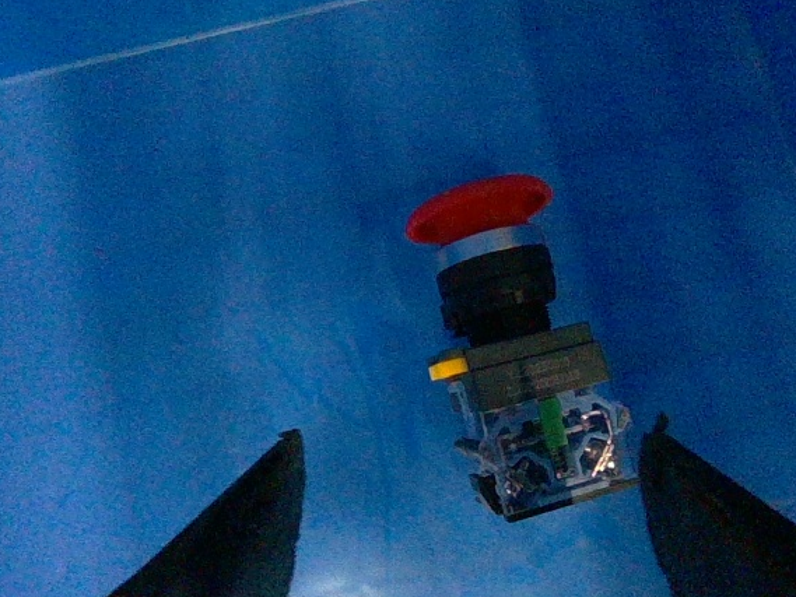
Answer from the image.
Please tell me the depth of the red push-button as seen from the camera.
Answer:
14.6 centimeters
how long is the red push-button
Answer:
4.1 centimeters
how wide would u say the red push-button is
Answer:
1.3 centimeters
